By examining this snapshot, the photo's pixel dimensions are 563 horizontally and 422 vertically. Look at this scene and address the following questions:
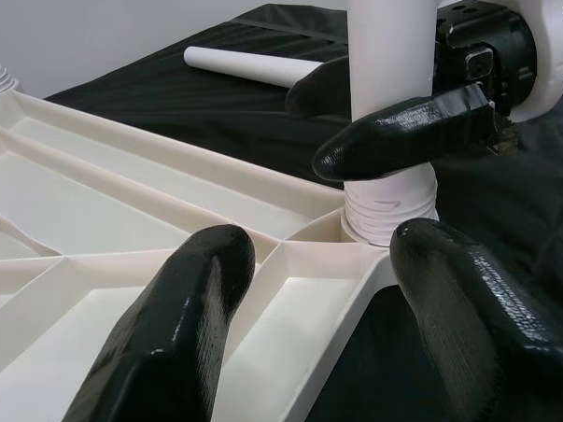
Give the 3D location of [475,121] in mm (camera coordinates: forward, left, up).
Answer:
(148, -76, 35)

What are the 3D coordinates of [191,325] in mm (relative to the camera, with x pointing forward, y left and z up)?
(62, 15, -19)

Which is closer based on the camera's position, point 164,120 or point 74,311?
point 74,311

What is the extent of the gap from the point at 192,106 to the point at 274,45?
7.61 inches

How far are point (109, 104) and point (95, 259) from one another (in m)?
0.294

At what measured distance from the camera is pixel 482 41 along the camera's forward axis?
15.1 centimetres

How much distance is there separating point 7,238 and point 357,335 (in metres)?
0.232

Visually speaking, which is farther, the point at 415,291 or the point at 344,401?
the point at 344,401

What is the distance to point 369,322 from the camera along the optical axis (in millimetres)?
192

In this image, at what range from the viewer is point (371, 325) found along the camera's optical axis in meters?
0.190

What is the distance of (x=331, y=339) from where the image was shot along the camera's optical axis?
16.7 centimetres

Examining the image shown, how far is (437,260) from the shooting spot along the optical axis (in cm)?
7.7

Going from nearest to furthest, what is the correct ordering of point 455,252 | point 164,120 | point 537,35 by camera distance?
1. point 455,252
2. point 537,35
3. point 164,120

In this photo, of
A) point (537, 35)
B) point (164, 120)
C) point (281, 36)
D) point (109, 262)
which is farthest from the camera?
point (281, 36)

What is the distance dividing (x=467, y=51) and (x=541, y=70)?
0.032 m

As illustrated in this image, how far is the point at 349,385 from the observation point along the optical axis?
172 mm

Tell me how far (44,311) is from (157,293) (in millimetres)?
164

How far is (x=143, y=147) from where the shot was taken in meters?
0.304

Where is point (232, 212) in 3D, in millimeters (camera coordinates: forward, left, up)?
(246, 31, -1)

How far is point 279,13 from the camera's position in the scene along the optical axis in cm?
62.3

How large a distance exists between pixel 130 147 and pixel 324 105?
0.177m

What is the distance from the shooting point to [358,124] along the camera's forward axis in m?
0.147

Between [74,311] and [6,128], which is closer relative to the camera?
[74,311]
